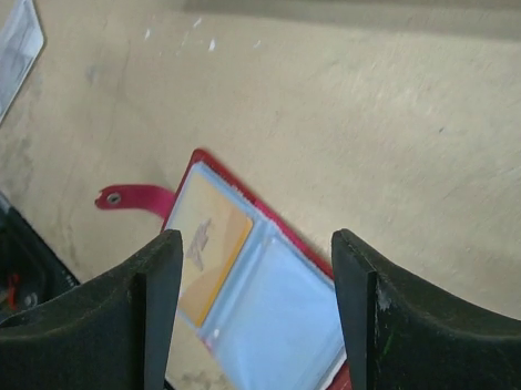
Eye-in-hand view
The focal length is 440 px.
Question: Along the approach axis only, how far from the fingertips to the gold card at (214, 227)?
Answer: 6.5 centimeters.

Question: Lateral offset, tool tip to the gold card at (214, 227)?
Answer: 2.6 centimeters to the left.

